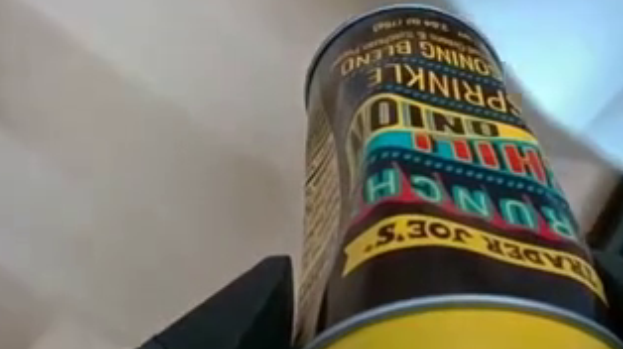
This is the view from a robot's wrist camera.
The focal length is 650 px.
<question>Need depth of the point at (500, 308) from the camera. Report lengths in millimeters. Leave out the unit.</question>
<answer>74</answer>
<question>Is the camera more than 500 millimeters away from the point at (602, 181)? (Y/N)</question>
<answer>N</answer>
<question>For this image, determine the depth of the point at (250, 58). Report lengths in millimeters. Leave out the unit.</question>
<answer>293</answer>
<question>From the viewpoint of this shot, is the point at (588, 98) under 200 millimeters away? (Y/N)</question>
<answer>N</answer>
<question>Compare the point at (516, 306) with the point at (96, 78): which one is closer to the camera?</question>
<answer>point at (516, 306)</answer>
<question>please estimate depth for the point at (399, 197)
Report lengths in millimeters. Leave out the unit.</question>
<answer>93</answer>
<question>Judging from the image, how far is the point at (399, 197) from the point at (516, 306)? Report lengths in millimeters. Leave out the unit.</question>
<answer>25</answer>
